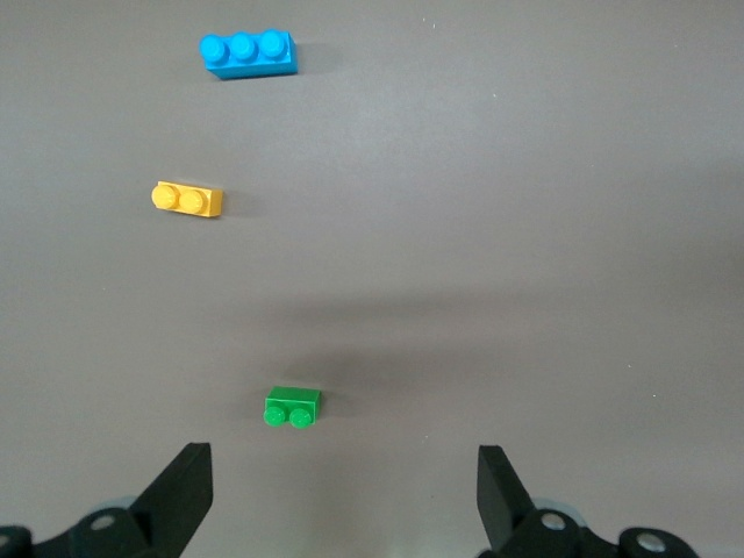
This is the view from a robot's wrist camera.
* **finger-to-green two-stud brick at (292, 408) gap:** 0.411 meters
